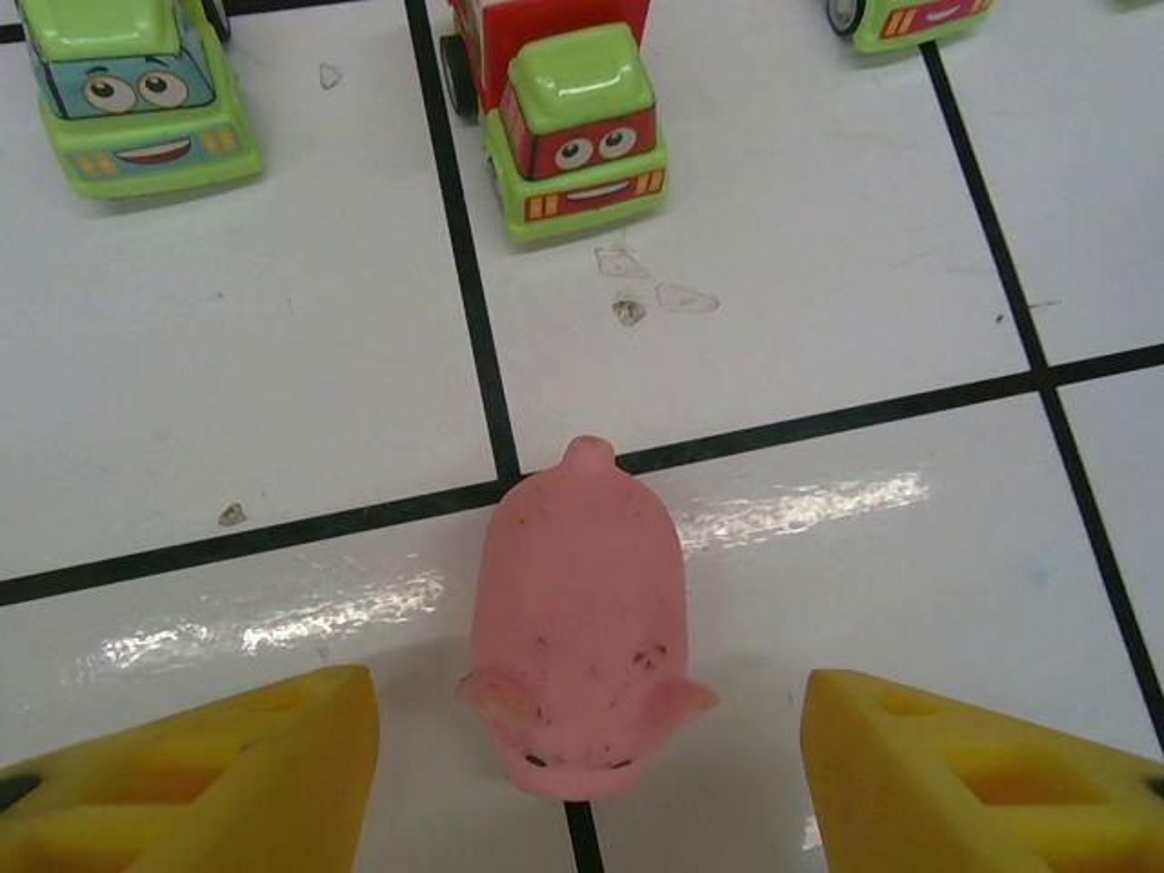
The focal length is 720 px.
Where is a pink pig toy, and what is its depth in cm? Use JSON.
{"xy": [579, 686], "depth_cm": 9.1}
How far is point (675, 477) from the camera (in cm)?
12.3
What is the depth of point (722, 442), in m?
0.125
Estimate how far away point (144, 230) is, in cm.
12.5
